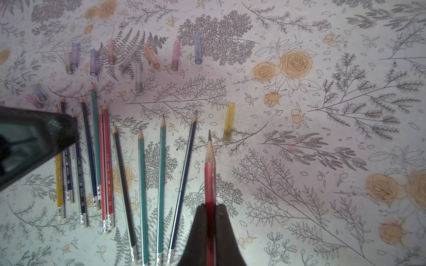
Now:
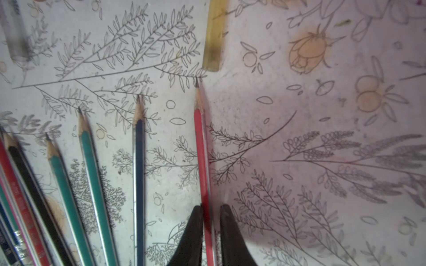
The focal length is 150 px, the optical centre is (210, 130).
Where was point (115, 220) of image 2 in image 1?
[167, 178]
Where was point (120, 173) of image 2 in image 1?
[177, 149]
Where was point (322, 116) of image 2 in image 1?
[279, 124]
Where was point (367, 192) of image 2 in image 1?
[301, 159]
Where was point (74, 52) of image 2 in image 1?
[166, 90]
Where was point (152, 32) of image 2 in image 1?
[206, 85]
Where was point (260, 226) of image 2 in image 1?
[252, 179]
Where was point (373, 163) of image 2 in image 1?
[302, 146]
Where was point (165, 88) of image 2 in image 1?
[209, 109]
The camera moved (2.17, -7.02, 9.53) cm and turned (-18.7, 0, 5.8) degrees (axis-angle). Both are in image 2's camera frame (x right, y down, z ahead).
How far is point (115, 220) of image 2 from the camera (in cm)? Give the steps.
Same point in image 1: (167, 178)
Lens distortion: small, but non-square pixels can throw off triangulation
Depth ~ 12.1 cm
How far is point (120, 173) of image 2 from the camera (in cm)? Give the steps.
Same point in image 1: (177, 149)
Lens distortion: small
Without the rotation = (177, 149) rotated by (18.7, 0, -5.8) degrees = (176, 103)
Parallax in y = 103 - 173 = -70 px
Pixels from centre = 103 - 130 = -27 px
Depth = (focal length * move down - pixels from centre * move ahead) / parallax = (150 * (-7.02) - (-27) * 9.53) / (-70) = (-1053 - (-257.31)) / (-70) = -795.69 / (-70) = 11.4 cm
